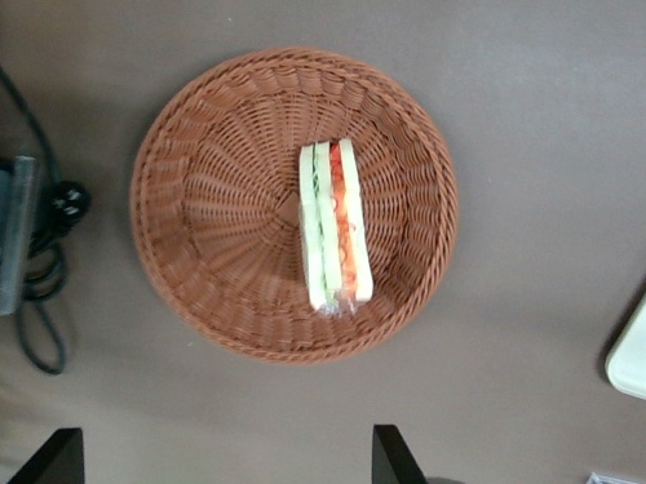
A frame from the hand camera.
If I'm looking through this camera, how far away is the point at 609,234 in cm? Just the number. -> 51.1
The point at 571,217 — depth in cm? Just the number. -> 50.5
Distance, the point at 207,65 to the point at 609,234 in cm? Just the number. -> 42.4
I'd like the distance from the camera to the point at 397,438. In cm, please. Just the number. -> 13.5
